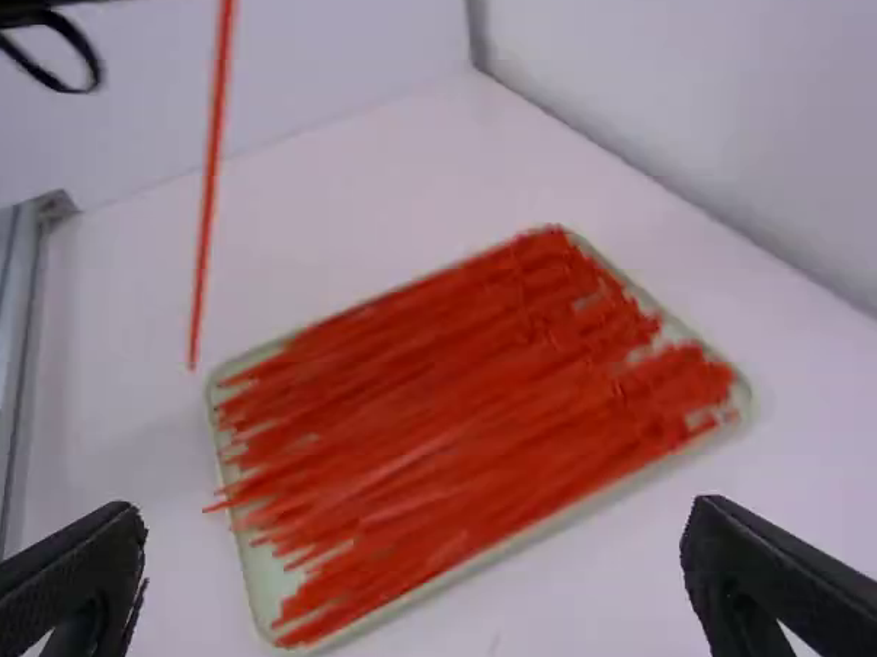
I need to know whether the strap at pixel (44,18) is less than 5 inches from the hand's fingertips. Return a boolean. false
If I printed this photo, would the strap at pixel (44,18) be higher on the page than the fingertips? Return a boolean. true
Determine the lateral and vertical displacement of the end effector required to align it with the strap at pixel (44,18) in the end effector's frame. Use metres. left 0.126 metres; up 0.082 metres
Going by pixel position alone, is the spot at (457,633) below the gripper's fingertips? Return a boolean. true
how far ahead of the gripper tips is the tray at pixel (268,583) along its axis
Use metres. 0.189 metres
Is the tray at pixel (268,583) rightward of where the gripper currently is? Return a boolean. false
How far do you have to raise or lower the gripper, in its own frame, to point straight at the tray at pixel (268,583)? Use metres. down 0.244 metres
